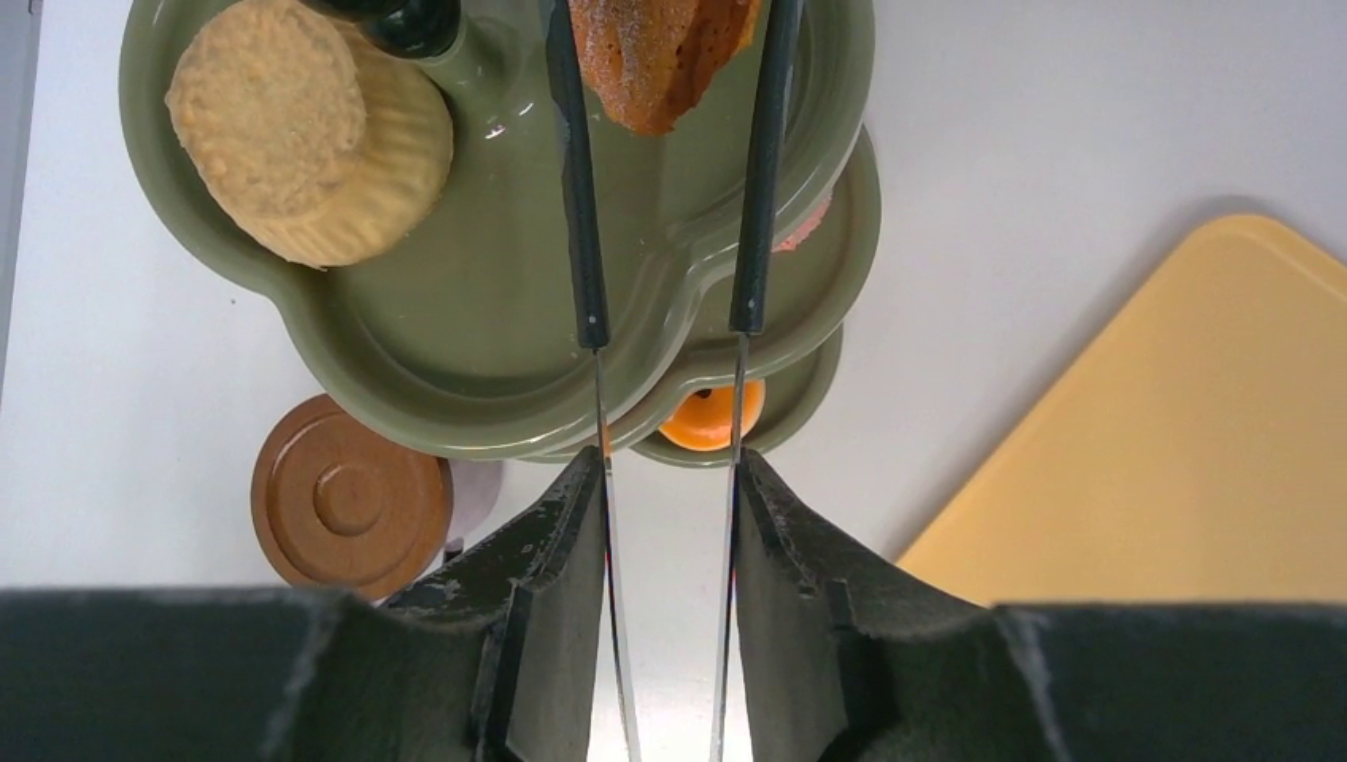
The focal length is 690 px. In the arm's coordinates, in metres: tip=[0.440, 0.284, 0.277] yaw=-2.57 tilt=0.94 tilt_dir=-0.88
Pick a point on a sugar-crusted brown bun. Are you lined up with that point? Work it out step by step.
Sugar-crusted brown bun: pixel (667, 56)
Where the gripper would land if lowered vertically: (745, 427)
Error right in the picture ≈ 0.002 m
Error up in the picture ≈ 0.079 m
Picture right, in the arm's axes = (cos(yaw), sin(yaw)) = (cos(-2.57), sin(-2.57)) = (-0.841, -0.541)
Picture up, in the arm's axes = (-sin(yaw), cos(yaw)) = (0.541, -0.841)
Move = error right * picture right + error up * picture up = 0.002 * (-0.841, -0.541) + 0.079 * (0.541, -0.841) = (0.041, -0.068) m
Target = tip + move = (0.440, 0.284) + (0.041, -0.068) = (0.481, 0.216) m
Distance to move = sqrt(0.041^2 + (-0.068)^2) = 0.079 m
Lined up (within 0.02 m)? 0.079 >= 0.02, so no
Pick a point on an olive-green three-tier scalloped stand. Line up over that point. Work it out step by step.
Olive-green three-tier scalloped stand: pixel (477, 350)
Where the gripper would land if lowered vertically: (745, 427)
Error right in the picture ≈ -0.056 m
Error up in the picture ≈ 0.027 m
Picture right, in the arm's axes = (cos(yaw), sin(yaw)) = (cos(-2.57), sin(-2.57)) = (-0.841, -0.541)
Picture up, in the arm's axes = (-sin(yaw), cos(yaw)) = (0.541, -0.841)
Move = error right * picture right + error up * picture up = -0.056 * (-0.841, -0.541) + 0.027 * (0.541, -0.841) = (0.062, 0.008) m
Target = tip + move = (0.440, 0.284) + (0.062, 0.008) = (0.502, 0.292) m
Distance to move = sqrt(0.062^2 + 0.008^2) = 0.063 m
Lined up before the move (within 0.02 m)? 0.063 >= 0.02, so no
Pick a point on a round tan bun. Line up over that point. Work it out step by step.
Round tan bun: pixel (301, 135)
Where the gripper would land if lowered vertically: (745, 427)
Error right in the picture ≈ -0.085 m
Error up in the picture ≈ 0.074 m
Picture right, in the arm's axes = (cos(yaw), sin(yaw)) = (cos(-2.57), sin(-2.57)) = (-0.841, -0.541)
Picture up, in the arm's axes = (-sin(yaw), cos(yaw)) = (0.541, -0.841)
Move = error right * picture right + error up * picture up = -0.085 * (-0.841, -0.541) + 0.074 * (0.541, -0.841) = (0.112, -0.016) m
Target = tip + move = (0.440, 0.284) + (0.112, -0.016) = (0.552, 0.268) m
Distance to move = sqrt(0.112^2 + (-0.016)^2) = 0.113 m
Lined up before the move (within 0.02 m)? 0.113 >= 0.02, so no
